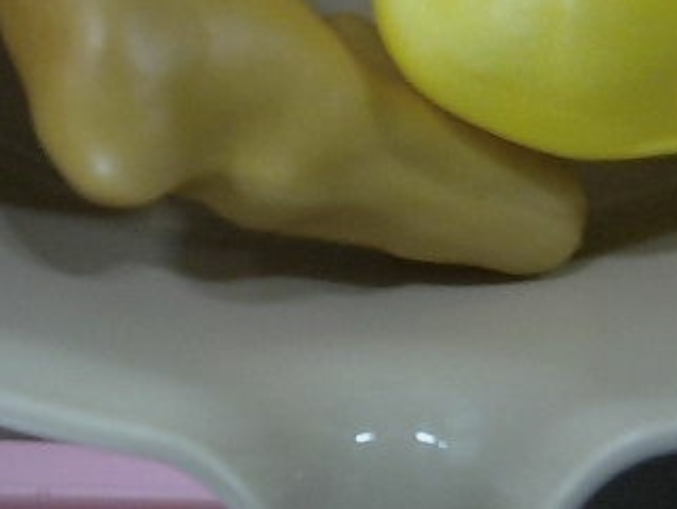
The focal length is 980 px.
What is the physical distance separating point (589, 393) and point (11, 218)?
8.5cm

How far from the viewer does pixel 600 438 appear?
4.50 inches

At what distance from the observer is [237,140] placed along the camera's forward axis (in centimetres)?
11.8

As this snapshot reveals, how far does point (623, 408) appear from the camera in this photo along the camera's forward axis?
0.117 m

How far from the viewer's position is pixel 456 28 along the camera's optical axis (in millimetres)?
113

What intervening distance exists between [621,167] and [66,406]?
3.74 inches

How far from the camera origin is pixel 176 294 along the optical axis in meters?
0.139

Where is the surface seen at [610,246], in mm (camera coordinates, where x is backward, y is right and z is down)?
(-148, 41, -1)

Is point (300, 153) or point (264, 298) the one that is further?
point (264, 298)

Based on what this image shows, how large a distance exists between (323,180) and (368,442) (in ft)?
0.108

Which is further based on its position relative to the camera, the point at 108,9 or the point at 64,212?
the point at 64,212

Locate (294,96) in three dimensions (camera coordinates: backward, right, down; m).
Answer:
(-0.119, -0.005, -0.019)

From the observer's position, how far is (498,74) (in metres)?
0.113

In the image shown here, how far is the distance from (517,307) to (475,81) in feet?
0.123

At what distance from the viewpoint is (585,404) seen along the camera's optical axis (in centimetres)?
12.0

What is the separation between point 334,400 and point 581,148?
0.043 metres

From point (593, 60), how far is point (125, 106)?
52mm

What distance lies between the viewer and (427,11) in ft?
0.376

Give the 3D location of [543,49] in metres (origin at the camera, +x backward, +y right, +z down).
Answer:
(-0.109, 0.022, -0.022)

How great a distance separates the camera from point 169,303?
0.137 m
